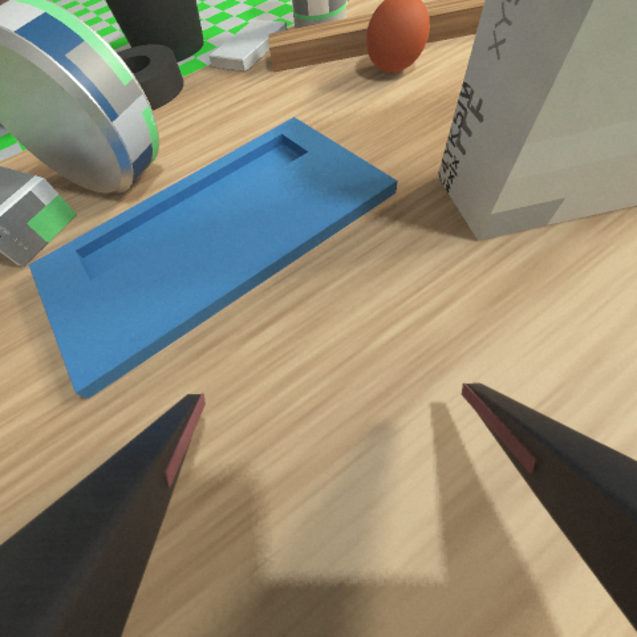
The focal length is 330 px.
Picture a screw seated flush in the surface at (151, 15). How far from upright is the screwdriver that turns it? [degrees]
85

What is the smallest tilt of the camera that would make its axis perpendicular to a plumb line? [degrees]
60

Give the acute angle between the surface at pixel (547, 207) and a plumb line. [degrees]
0

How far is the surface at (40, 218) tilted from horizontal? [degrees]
90

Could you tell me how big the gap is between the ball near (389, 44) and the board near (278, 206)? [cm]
7.1

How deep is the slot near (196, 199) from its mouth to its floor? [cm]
0.6

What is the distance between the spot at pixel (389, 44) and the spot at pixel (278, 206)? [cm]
13.9

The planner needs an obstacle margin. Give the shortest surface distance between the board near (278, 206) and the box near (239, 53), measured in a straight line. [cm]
9.6

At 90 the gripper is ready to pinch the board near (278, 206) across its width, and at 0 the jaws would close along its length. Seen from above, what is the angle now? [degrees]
35

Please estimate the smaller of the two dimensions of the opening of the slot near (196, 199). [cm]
2.6

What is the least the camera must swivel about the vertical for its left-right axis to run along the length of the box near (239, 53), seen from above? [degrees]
62

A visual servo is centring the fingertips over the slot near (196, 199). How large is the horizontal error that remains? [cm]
13.4

